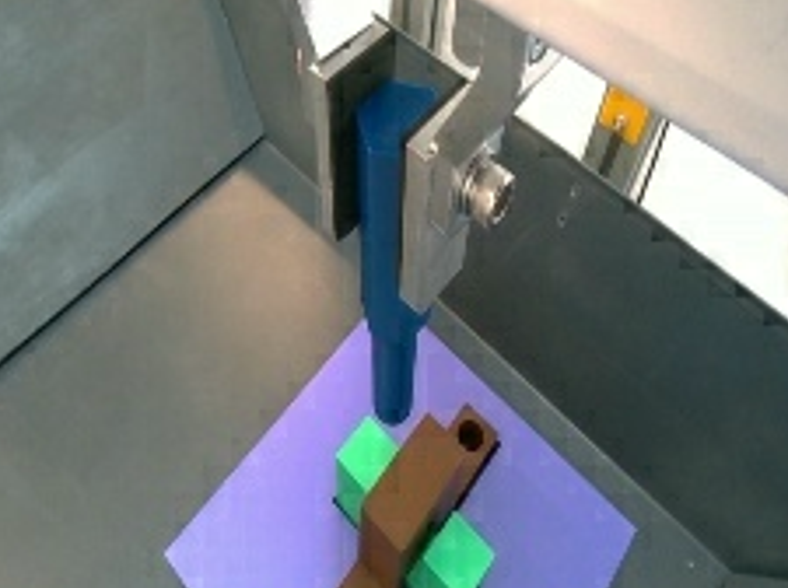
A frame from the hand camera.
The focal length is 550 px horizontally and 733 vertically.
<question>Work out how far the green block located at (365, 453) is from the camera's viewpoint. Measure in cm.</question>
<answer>Around 33.8 cm.</answer>
